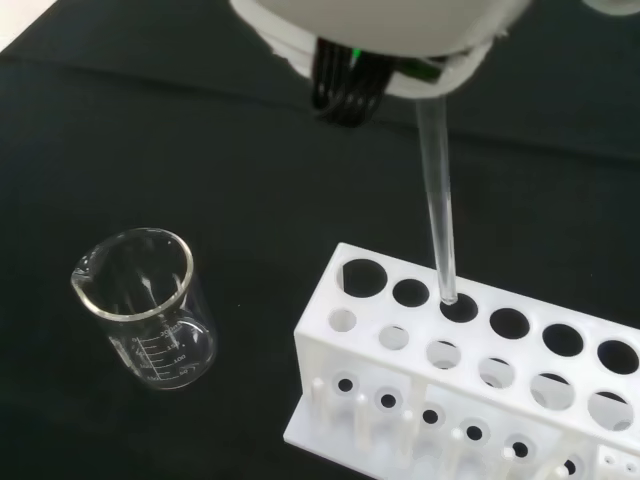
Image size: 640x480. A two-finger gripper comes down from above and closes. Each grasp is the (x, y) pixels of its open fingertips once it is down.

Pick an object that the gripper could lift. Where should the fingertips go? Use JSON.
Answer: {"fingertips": [[73, 327], [210, 265]]}

